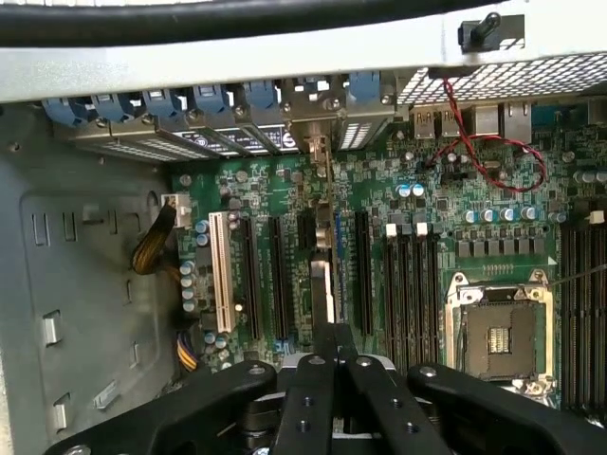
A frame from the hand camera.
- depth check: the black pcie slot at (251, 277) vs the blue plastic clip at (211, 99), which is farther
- the black pcie slot
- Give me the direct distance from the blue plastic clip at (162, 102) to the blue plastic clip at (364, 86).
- approx. 3.1 in
